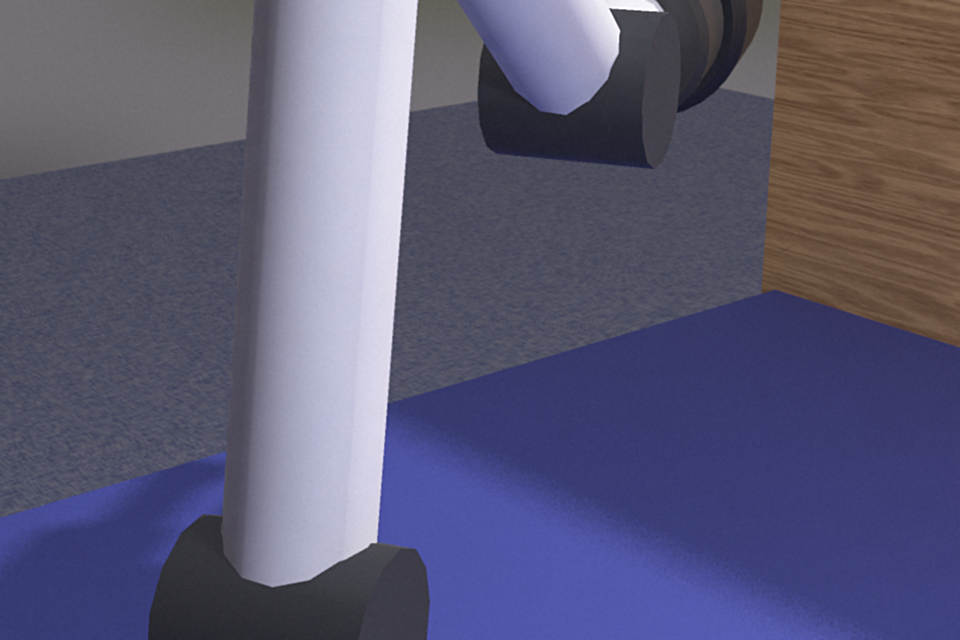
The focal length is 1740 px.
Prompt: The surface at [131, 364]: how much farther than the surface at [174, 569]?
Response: About 317.8 centimeters.

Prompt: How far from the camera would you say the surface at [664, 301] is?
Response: Looks like 407.3 centimeters.

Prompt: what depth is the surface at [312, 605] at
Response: 44.5 centimeters.

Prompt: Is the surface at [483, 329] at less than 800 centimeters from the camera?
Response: Yep.

